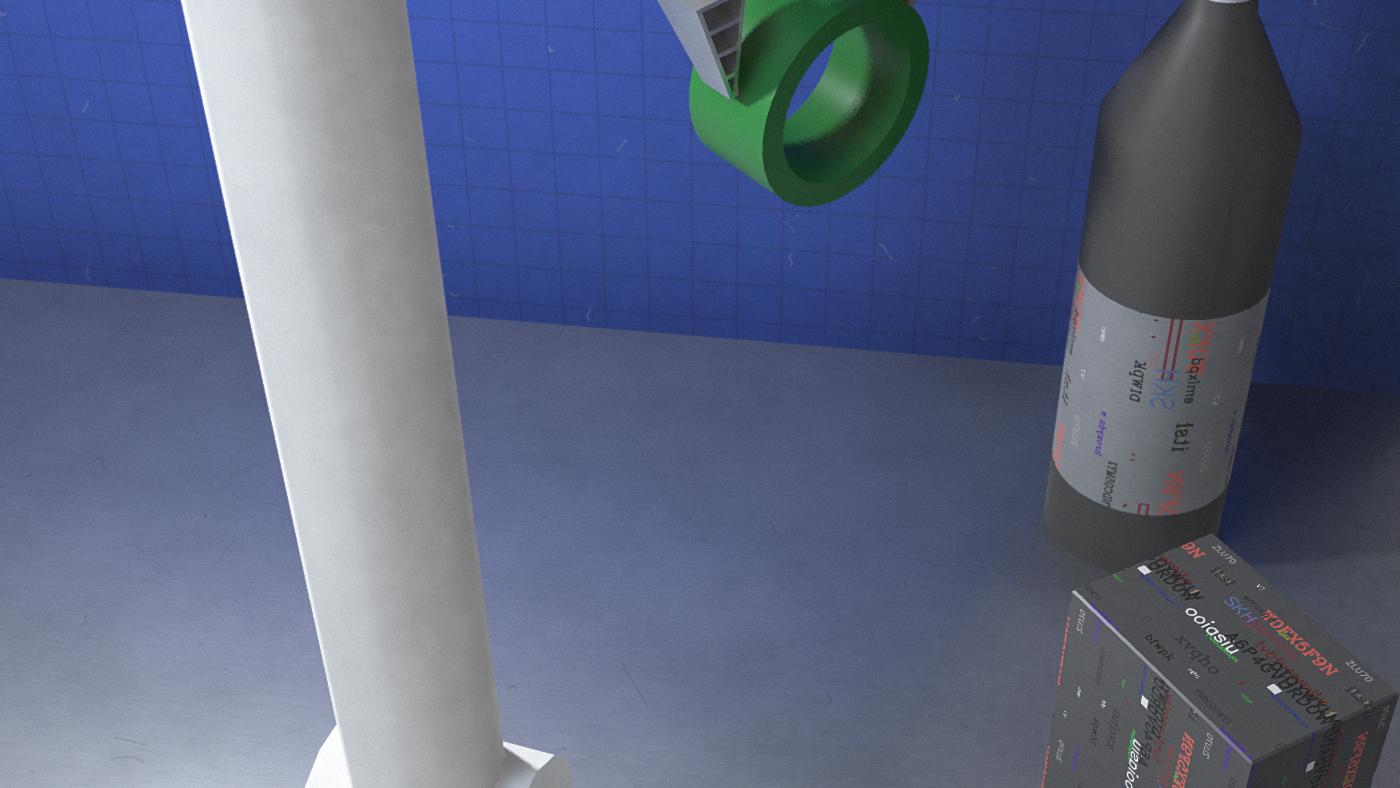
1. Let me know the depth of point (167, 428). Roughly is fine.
About 1038mm
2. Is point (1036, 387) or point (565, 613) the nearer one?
Point (565, 613)
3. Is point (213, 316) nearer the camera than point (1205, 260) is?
No
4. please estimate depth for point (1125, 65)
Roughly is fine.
About 1020mm
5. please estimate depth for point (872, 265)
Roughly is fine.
About 1121mm
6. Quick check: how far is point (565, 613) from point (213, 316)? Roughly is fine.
About 340mm
